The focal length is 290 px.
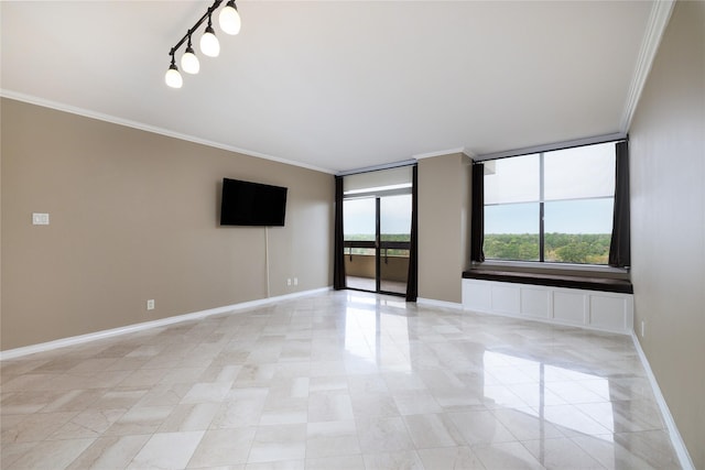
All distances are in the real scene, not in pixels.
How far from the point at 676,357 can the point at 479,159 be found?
13.6 ft

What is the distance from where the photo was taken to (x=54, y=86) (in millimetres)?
2930

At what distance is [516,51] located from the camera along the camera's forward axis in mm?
2342

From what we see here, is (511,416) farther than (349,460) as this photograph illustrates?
Yes

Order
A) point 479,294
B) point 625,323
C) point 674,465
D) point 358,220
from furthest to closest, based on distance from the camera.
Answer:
point 358,220
point 479,294
point 625,323
point 674,465

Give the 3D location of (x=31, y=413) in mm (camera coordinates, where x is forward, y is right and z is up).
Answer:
(2102, -2336, -1298)

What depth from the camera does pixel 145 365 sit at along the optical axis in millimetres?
2861

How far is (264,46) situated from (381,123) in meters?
1.90

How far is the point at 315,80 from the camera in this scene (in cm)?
279

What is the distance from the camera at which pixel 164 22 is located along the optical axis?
6.74ft

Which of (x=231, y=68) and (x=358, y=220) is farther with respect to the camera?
(x=358, y=220)

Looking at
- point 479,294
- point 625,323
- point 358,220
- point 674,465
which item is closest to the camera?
point 674,465

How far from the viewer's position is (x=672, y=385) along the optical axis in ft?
6.30

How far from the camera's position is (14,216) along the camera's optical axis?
10.0ft

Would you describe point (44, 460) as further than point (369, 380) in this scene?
No

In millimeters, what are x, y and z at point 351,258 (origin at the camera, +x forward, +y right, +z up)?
(6961, -13, -557)

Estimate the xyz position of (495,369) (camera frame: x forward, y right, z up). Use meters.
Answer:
(2.80, 1.38, -1.30)

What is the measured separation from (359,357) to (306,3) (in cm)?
306

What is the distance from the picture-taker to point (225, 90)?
2998 millimetres

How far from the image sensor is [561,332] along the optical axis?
3.84 m

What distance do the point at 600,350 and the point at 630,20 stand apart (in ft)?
10.4

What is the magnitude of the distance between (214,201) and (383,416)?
13.4ft

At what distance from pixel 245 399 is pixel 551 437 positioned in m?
2.17
